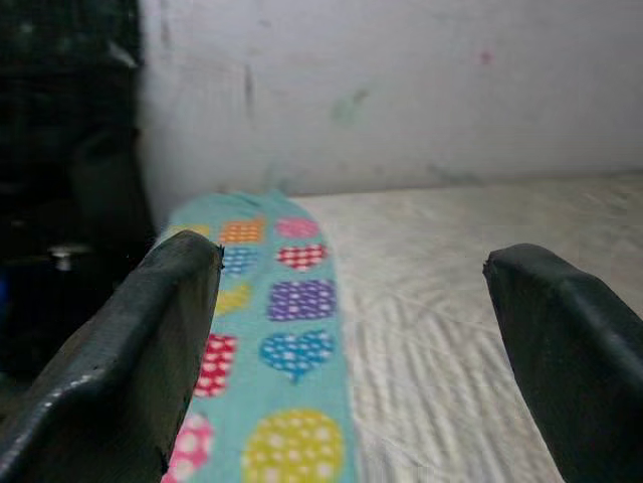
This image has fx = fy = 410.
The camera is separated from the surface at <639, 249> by 90.4 cm.
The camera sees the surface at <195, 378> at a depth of 8.6 cm.
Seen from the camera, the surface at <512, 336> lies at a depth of 9.2 cm.
